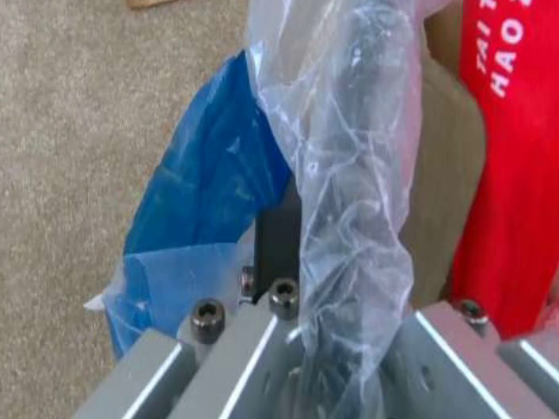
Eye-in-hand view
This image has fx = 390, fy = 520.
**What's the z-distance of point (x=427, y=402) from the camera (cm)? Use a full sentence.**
The z-distance from the camera to point (x=427, y=402) is 8.4cm.

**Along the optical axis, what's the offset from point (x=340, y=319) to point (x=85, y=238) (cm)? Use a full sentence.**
Point (x=85, y=238) sits deeper in the scene than point (x=340, y=319), by 29.9cm.

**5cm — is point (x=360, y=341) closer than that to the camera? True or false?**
false

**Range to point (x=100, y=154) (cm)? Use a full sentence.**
Point (x=100, y=154) has a depth from the camera of 42.0cm.

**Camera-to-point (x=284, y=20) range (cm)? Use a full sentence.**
The distance from the camera to point (x=284, y=20) is 13.8cm.

